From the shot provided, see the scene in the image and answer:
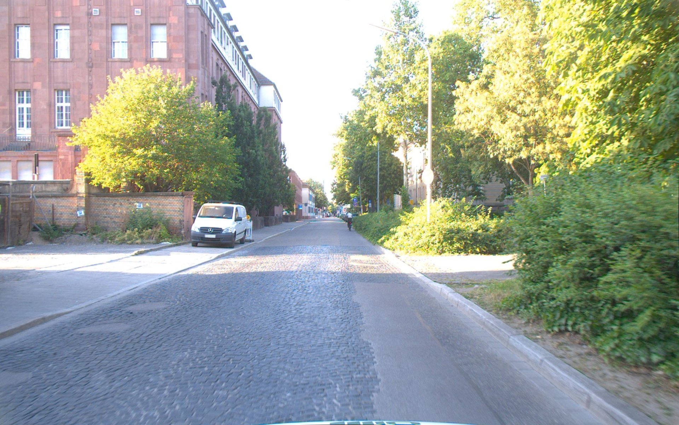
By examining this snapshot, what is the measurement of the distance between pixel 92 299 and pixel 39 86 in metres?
33.9

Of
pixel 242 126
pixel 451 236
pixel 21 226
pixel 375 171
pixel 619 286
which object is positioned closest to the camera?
pixel 619 286

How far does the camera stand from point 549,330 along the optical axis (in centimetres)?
700

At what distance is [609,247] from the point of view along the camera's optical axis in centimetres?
624

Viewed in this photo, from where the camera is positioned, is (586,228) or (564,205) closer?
(586,228)

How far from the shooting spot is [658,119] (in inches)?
349

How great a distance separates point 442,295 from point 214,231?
1621cm

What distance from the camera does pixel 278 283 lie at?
38.4 feet

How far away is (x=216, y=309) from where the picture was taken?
8.91 meters

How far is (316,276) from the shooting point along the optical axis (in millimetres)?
13083

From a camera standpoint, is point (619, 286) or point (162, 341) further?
point (162, 341)

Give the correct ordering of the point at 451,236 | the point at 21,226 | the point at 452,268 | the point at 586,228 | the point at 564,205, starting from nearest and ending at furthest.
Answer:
the point at 586,228 → the point at 564,205 → the point at 452,268 → the point at 451,236 → the point at 21,226

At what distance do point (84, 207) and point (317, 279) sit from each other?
18.9 m

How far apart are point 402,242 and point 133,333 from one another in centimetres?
1573

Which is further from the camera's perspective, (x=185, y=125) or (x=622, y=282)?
(x=185, y=125)

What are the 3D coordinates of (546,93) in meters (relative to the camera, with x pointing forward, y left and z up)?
(26.03, -9.21, 5.01)

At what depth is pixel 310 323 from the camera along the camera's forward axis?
25.1 ft

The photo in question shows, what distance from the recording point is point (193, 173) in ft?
90.1

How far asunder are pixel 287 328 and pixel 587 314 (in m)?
3.58

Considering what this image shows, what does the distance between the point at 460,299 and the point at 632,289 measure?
13.0 feet

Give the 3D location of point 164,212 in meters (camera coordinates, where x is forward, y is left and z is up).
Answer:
(26.99, 8.51, -0.16)

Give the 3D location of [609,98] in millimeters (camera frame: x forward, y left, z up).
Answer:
(10547, -4891, 1949)

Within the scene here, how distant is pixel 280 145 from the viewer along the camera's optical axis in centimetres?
6975
